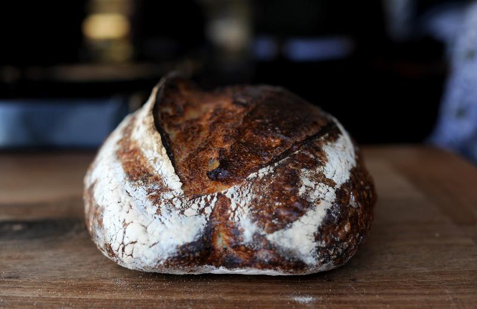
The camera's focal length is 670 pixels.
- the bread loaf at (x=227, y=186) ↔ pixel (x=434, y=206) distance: 0.26 m
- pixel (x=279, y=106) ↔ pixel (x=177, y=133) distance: 0.09 m
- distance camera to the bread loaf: 0.53 m
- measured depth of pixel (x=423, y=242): 0.60 m
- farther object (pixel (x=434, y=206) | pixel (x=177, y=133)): pixel (x=434, y=206)
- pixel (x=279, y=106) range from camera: 0.59 m
